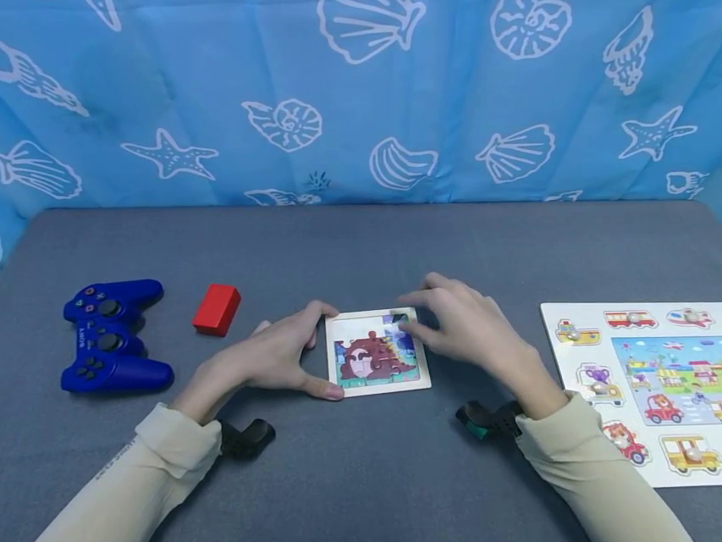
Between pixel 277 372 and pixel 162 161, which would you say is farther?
pixel 162 161

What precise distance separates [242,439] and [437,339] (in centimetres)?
20.8

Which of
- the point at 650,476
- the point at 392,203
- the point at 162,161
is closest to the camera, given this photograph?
the point at 650,476

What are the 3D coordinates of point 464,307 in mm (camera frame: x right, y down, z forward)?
(98, 37, 370)

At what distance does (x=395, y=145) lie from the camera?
1.649 ft

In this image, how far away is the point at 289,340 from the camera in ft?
1.328

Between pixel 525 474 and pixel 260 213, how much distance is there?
0.494m

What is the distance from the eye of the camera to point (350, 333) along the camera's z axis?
475mm

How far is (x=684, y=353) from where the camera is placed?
440 mm

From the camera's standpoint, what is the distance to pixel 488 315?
0.364 meters

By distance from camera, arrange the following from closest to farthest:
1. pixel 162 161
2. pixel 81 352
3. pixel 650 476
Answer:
1. pixel 650 476
2. pixel 81 352
3. pixel 162 161

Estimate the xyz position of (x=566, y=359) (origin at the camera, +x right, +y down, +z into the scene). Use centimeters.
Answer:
(23.5, 11.2, 44.5)

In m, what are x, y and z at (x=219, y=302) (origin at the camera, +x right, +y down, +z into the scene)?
(-0.162, 0.041, 0.475)

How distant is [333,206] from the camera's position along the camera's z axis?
0.614 metres

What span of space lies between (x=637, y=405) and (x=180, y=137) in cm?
61.8

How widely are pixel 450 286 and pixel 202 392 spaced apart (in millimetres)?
249

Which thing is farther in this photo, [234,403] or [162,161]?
[162,161]

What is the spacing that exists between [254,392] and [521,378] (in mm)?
275

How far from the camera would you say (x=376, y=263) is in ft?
1.746

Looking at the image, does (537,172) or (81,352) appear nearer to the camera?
(81,352)

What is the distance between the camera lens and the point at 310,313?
0.444 meters

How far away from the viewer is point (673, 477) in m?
0.368

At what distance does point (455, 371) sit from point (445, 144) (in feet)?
1.014
